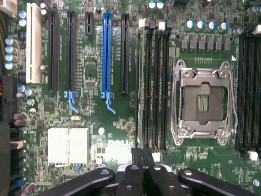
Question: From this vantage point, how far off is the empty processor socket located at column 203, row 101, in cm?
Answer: 21.4

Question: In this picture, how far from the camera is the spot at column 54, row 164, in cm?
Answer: 21.3

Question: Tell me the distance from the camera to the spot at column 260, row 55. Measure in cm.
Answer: 21.4

